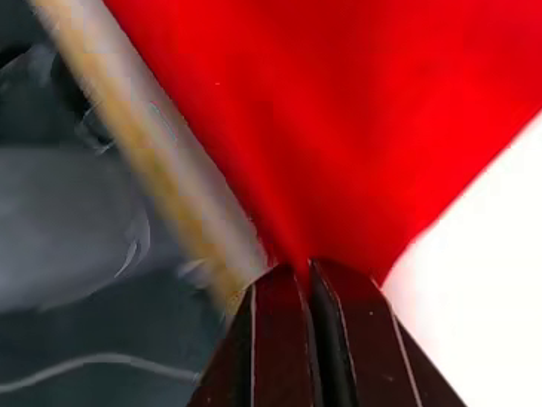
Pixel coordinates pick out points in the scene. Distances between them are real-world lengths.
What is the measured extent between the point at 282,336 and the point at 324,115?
0.157ft

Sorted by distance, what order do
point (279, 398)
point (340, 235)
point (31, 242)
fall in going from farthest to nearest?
1. point (31, 242)
2. point (340, 235)
3. point (279, 398)

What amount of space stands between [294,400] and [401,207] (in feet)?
0.166

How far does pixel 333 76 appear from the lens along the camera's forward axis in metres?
0.107

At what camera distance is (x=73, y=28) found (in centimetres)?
14.0

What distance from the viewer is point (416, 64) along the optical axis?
4.24 inches

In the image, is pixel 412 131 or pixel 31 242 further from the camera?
pixel 31 242

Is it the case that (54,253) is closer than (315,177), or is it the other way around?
(315,177)

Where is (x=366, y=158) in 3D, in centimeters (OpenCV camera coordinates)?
(1.7, -0.8, 10.3)

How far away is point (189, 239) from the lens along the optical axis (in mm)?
116

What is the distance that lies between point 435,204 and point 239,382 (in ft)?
0.188

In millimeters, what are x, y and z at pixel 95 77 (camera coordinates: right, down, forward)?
(-40, -29, 135)

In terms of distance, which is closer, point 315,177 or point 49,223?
point 315,177

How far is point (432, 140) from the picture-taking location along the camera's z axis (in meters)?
0.106

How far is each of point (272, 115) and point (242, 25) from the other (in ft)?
0.064

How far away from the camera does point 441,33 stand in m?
0.110

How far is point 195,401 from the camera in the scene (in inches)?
2.59

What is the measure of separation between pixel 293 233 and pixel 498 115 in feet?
0.157

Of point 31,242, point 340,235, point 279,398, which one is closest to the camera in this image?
point 279,398

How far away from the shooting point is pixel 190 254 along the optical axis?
11.6 centimetres

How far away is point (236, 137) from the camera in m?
0.105

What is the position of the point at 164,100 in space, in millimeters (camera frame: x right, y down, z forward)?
(-22, -21, 121)
